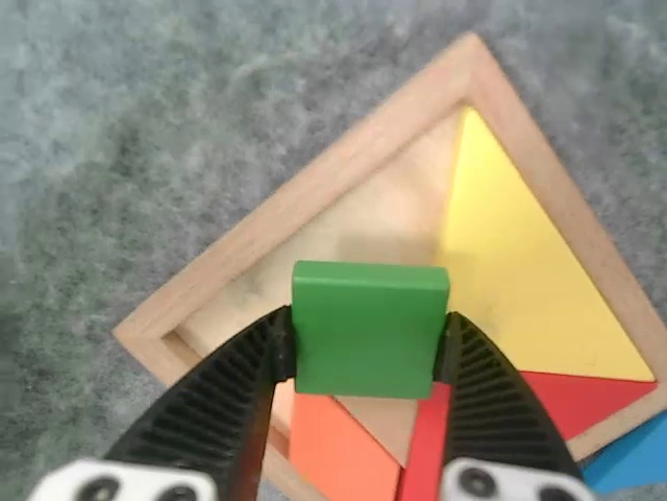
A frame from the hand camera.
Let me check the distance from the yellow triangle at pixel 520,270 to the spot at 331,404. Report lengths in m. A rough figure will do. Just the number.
0.07
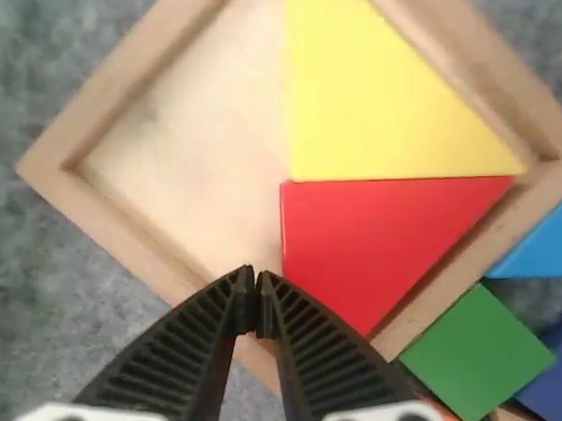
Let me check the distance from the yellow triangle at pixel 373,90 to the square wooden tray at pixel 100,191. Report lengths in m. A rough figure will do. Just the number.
0.09
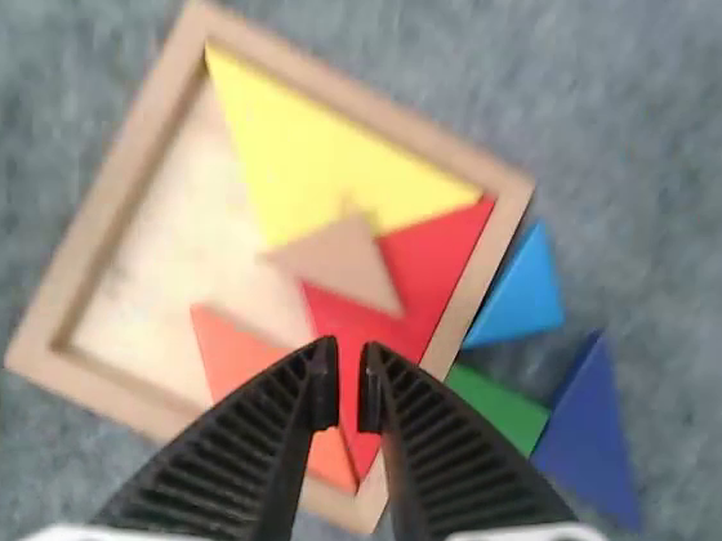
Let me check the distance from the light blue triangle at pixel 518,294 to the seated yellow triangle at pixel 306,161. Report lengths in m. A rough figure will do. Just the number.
0.08
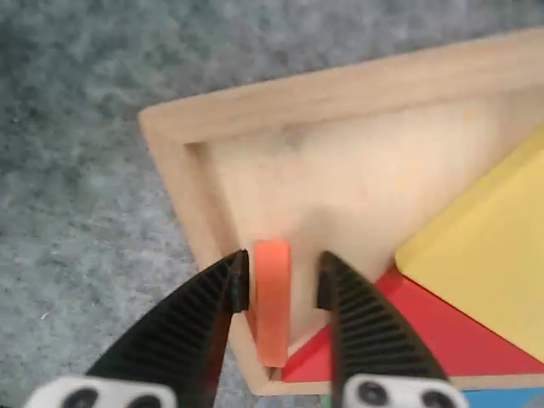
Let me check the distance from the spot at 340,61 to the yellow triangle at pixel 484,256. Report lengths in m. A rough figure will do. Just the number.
0.07
